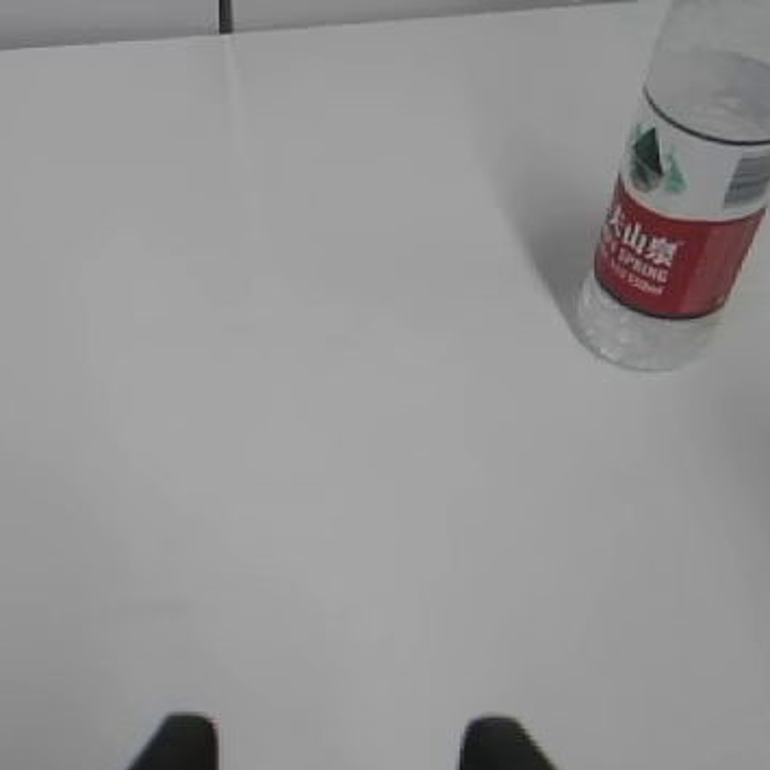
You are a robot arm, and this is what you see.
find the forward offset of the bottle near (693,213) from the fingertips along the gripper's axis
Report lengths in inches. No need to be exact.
13 in.
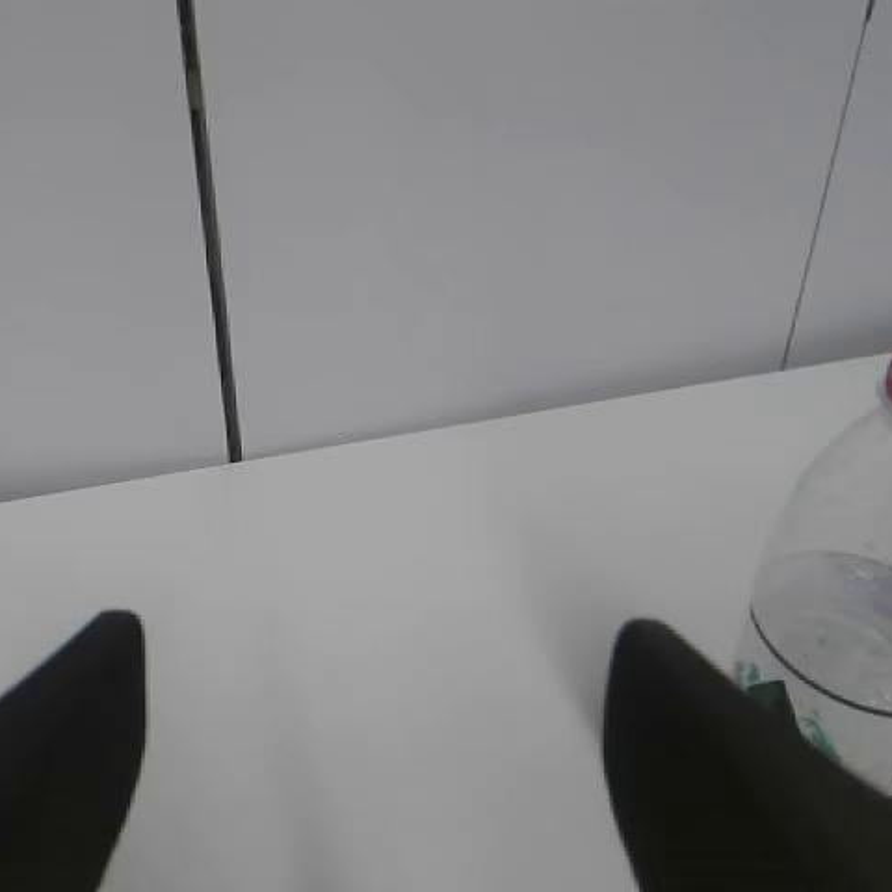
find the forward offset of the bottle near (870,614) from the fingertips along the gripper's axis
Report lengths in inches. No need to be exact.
4 in.
